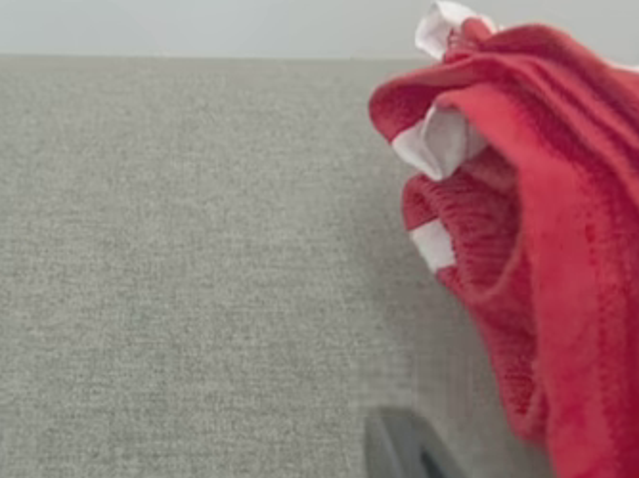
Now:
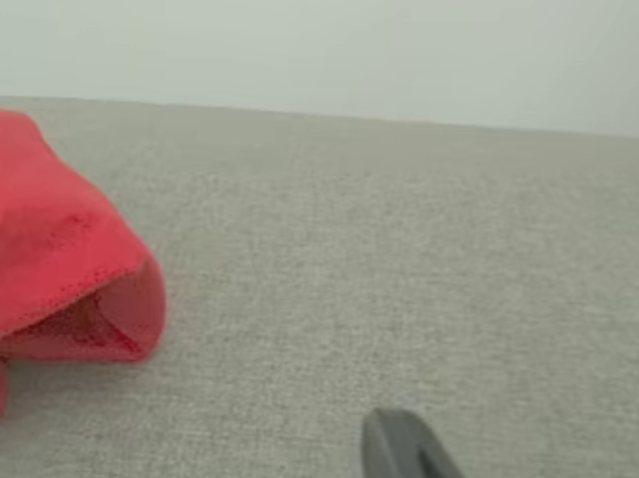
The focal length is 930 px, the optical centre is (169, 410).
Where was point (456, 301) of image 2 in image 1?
[87, 238]
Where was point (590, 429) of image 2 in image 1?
[205, 362]
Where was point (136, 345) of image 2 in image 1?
out of view
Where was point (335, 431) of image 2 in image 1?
out of view
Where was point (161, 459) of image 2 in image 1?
out of view
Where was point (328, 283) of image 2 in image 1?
out of view
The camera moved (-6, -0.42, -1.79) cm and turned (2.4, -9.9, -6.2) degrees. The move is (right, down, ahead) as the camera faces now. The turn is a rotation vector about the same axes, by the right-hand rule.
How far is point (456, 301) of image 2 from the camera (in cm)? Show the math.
In image 1: (87, 238)
Lens distortion: small
Without the rotation = (87, 238) rotated by (-2.4, 9.9, 6.2) degrees = (265, 279)
Parallax in x = 265 − 456 = -191 px
Pixels from centre = 265 − 169 = 96 px
Depth = (focal length × move right − pixels from centre × move ahead) ÷ parallax = (930 × (-6) − 96 × (-1.79)) ÷ (-191) = (-5580 − (-171.84)) ÷ (-191) = -5408.16 ÷ (-191) = 28.3 cm
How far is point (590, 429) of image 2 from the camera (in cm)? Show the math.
In image 1: (205, 362)
Lens distortion: small
Without the rotation = (205, 362) rotated by (-2.4, 9.9, 6.2) degrees = (371, 413)
Parallax in x = 371 − 590 = -219 px
Pixels from centre = 371 − 169 = 202 px
Depth = (focal length × move right − pixels from centre × move ahead) ÷ parallax = (930 × (-6) − 202 × (-1.79)) ÷ (-219) = (-5580 − (-361.58)) ÷ (-219) = -5218.42 ÷ (-219) = 23.8 cm
